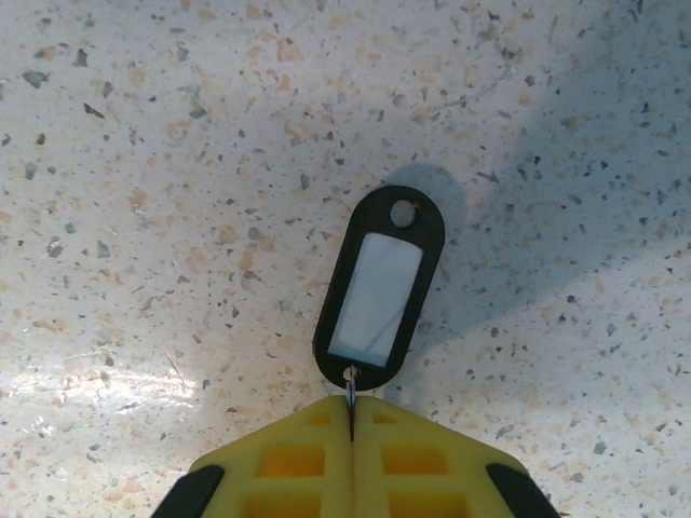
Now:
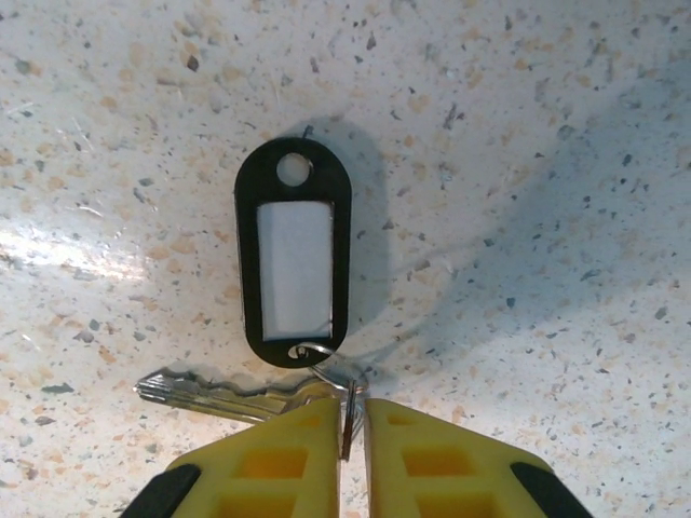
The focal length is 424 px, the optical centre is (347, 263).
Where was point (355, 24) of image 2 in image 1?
[219, 304]
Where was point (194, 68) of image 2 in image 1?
[111, 364]
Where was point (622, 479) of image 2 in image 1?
out of view
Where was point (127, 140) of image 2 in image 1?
[75, 422]
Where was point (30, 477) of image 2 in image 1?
out of view
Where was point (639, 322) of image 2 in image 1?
[579, 460]
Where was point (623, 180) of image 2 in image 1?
[498, 348]
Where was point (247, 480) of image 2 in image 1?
on the gripper
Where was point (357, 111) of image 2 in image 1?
[240, 360]
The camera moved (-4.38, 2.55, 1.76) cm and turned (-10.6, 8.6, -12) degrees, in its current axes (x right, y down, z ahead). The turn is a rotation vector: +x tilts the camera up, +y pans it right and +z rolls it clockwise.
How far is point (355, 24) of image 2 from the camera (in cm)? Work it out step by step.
In image 1: (219, 304)
Lens distortion: small
Corrected for the turn = (219, 304) rotated by (10.6, -8.6, 12) degrees = (147, 189)
Parallax in x = 147 − 355 = -208 px
Pixels from centre = 147 − 347 = -200 px
Depth = (focal length × move right − pixels from centre × move ahead) / parallax = (424 × (-4.38) − (-200) × 1.76) / (-208) = (-1857.12 − (-352)) / (-208) = -1505.12 / (-208) = 7.2 cm
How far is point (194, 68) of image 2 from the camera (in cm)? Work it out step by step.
In image 1: (111, 364)
Lens distortion: small
Corrected for the turn = (111, 364) rotated by (10.6, -8.6, 12) degrees = (15, 228)
Parallax in x = 15 − 194 = -179 px
Pixels from centre = 15 − 347 = -332 px
Depth = (focal length × move right − pixels from centre × move ahead) / parallax = (424 × (-4.38) − (-332) × 1.76) / (-179) = (-1857.12 − (-584.32)) / (-179) = -1272.8 / (-179) = 7.1 cm
